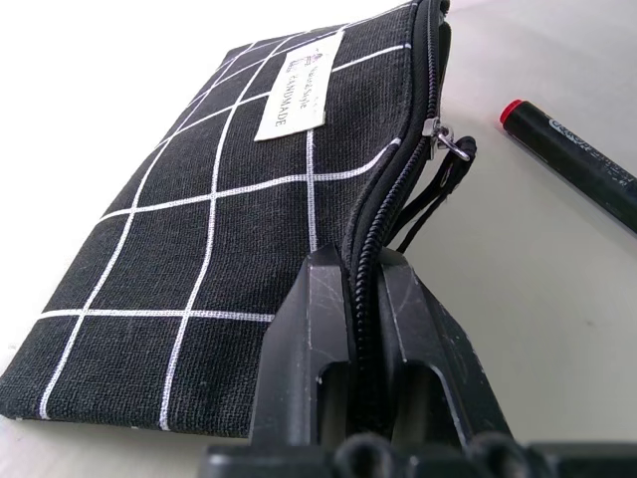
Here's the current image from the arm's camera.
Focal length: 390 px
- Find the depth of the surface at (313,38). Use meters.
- That's 0.161 m.
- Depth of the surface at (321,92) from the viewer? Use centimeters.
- Estimated at 13.3 cm.
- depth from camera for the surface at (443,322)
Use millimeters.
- About 65 mm from the camera.
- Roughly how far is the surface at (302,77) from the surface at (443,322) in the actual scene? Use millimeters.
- The distance is about 112 mm.
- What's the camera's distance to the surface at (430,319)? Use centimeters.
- Looks like 6.5 cm.
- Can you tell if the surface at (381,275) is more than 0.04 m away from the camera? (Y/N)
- Y
